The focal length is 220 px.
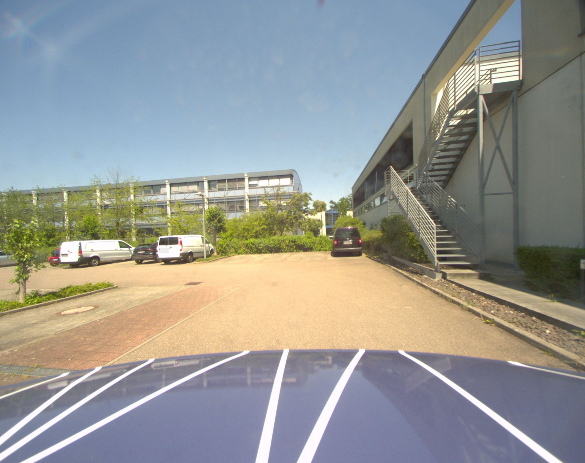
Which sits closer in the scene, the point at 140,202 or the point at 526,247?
the point at 526,247

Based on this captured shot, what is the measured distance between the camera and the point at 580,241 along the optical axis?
4.93 meters

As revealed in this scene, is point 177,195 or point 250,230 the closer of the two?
point 250,230

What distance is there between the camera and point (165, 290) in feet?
25.8

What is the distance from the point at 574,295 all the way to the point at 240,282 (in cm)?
822

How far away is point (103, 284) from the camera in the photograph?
9470 millimetres

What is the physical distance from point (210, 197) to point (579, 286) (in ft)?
105

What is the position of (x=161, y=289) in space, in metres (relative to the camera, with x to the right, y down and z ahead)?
(-4.79, 2.13, 8.00)

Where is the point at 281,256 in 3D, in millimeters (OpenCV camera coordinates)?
(-912, 1920, 17158)

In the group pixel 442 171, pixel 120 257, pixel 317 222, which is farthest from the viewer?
pixel 317 222

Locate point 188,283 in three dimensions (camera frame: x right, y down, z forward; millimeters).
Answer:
(-4215, 2086, 8891)

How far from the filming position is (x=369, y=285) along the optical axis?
24.2 ft

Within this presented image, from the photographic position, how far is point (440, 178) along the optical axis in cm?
1047

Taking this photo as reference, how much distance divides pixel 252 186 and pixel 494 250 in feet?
109

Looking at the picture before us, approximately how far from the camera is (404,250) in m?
8.75

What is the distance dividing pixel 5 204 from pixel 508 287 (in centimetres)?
4327

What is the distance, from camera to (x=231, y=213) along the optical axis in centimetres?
3119

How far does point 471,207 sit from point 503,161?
95.6 inches

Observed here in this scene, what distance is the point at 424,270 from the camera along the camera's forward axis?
7.53m

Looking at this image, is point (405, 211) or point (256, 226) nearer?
point (405, 211)

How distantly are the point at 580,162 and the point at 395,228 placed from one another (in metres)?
5.00

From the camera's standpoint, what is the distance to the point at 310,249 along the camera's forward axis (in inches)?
724

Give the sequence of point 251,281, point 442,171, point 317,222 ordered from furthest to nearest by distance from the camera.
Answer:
point 317,222 → point 442,171 → point 251,281
